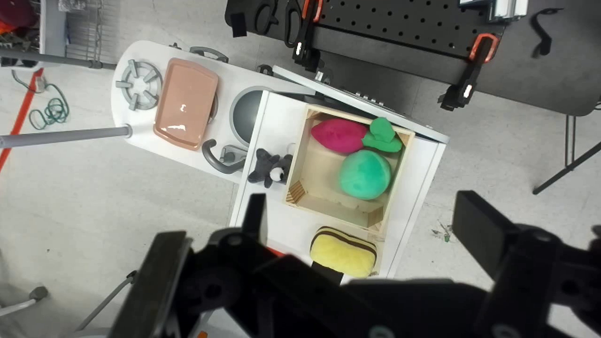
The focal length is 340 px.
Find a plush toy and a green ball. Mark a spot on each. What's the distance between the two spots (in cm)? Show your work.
Plush toy: pixel (344, 255), depth ~ 45.4 cm
Green ball: pixel (365, 174), depth ~ 41.2 cm
Difference in the image plane ~ 10.9 cm
Depth difference = 45.4 - 41.2 = 4.2 cm
Straight-line distance = sqrt(difference in the image plane**2 + depth difference**2) = sqrt(10.9**2 + 4.2**2) = 11.7 cm
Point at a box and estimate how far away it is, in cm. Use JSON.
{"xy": [319, 173], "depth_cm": 49.3}
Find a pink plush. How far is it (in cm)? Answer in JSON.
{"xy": [339, 135], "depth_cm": 41.9}
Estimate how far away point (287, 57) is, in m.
1.29
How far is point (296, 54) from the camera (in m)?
0.56
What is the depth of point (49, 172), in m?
1.73
